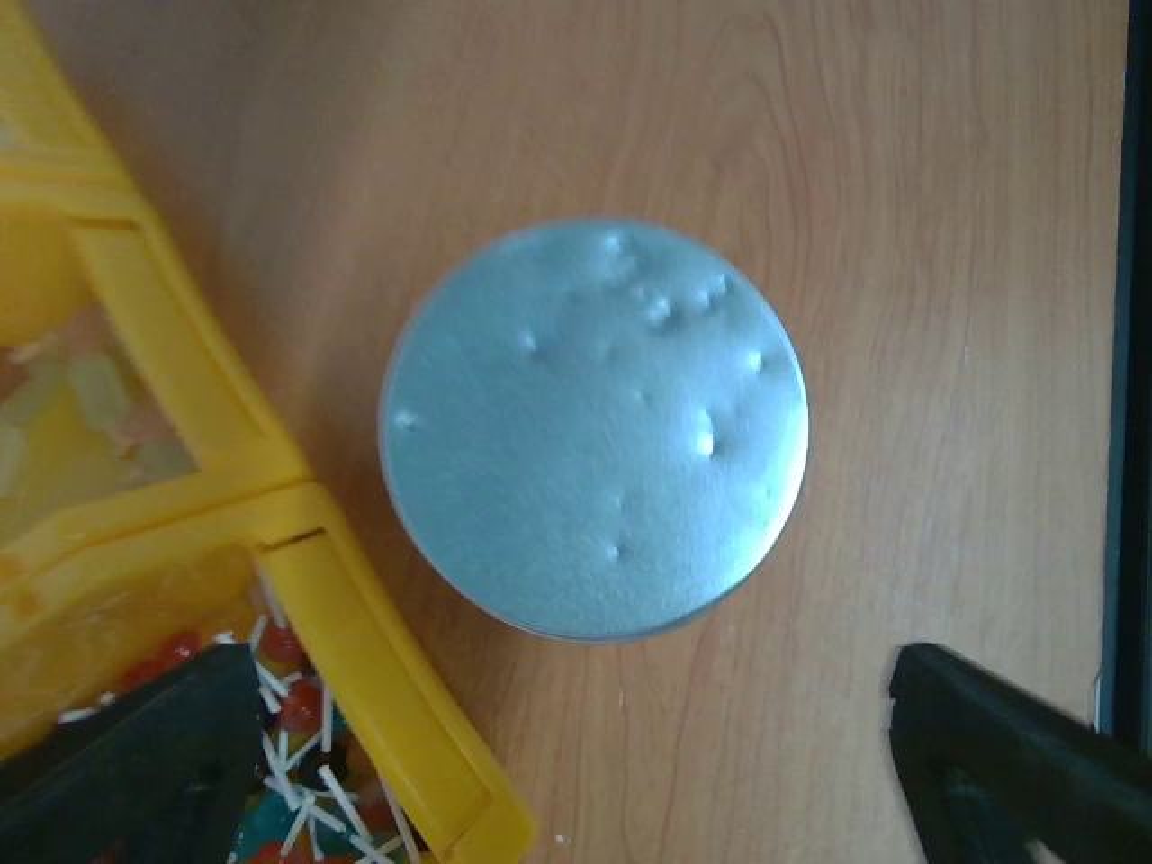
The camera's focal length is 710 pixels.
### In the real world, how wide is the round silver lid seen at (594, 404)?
Somewhere near 3.3 inches.

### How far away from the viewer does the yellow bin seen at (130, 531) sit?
Close to 6.6 inches.

